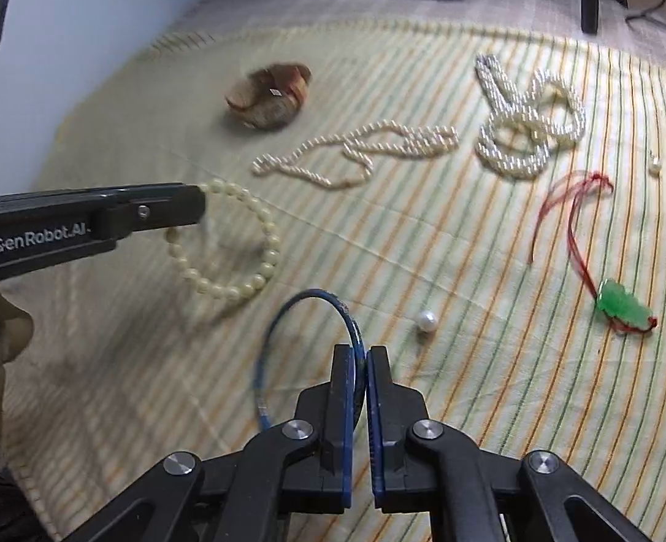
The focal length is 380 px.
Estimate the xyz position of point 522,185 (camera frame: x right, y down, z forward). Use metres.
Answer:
(0.097, -0.043, 0.173)

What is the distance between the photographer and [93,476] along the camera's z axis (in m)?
0.170

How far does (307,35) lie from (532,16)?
0.688ft

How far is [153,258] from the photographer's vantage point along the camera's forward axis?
22.7cm

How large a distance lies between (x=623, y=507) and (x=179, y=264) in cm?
25.3

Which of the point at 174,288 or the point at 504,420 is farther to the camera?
the point at 174,288

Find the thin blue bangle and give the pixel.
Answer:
(310, 305)

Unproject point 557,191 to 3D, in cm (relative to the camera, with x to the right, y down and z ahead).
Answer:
(11.5, -4.0, 16.6)

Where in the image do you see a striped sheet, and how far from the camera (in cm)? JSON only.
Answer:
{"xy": [472, 259], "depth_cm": 16.5}

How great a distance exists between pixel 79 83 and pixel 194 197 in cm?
40.3

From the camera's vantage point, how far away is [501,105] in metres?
0.201

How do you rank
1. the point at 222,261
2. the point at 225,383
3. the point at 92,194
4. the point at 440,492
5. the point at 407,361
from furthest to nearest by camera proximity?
the point at 222,261 → the point at 225,383 → the point at 407,361 → the point at 92,194 → the point at 440,492

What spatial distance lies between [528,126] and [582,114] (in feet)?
0.140

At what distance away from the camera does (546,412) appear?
0.415 ft

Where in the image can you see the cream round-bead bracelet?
[227, 247]

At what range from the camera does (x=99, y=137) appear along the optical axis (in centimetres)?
33.0

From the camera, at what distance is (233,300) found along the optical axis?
19.4cm

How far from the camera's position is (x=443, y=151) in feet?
0.647

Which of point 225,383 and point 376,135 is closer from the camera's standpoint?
point 225,383

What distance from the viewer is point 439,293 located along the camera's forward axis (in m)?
0.163
